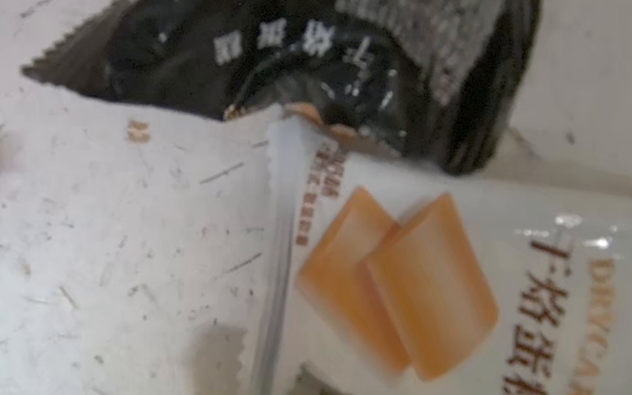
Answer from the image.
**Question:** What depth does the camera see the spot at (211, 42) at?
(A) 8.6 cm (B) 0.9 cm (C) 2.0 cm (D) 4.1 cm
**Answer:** (A)

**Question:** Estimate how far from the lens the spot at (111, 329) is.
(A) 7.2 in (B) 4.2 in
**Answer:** (B)

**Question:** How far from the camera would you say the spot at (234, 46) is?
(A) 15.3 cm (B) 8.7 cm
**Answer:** (B)

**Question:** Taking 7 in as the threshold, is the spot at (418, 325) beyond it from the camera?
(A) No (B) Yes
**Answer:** (A)

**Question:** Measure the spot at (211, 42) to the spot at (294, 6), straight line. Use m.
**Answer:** 0.015 m.

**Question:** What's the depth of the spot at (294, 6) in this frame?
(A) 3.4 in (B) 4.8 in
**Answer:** (A)

